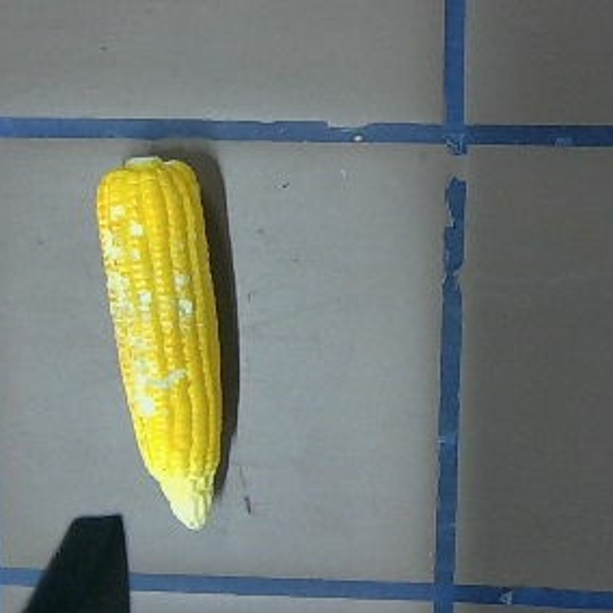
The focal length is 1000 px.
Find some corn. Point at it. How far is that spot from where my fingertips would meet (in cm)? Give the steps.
Where the fingertips would meet: at (424, 535), depth ≈ 16.0 cm
Corn: at (160, 296), depth ≈ 45.5 cm
Forward = object depth − fingertip depth = 45.5 − 16.0 = 29.5 cm
Right of the fingertips ≈ -9.7 cm
Down from the fingertips ≈ -0.3 cm
Straight-line distance = √(forward² + right² + down²) = √(29.5² + (-9.7)² + (-0.3)²) = 31.1 cm
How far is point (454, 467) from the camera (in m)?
0.508
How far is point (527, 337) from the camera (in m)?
0.499
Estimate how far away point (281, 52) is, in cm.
48.7
